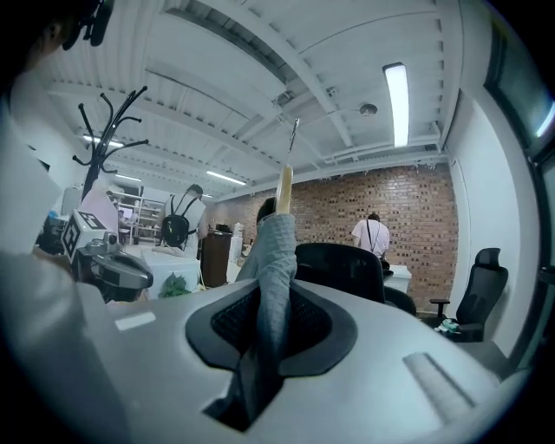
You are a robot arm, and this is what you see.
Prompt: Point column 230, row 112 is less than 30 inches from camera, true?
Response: no

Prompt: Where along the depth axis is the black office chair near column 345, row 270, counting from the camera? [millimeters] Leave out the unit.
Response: 324

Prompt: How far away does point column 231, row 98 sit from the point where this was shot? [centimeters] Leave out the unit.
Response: 120.1

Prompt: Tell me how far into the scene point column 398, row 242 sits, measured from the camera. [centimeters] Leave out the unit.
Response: 156.9

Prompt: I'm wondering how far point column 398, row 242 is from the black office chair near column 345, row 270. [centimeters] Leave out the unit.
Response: 209.9

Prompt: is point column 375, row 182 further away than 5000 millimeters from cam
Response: no

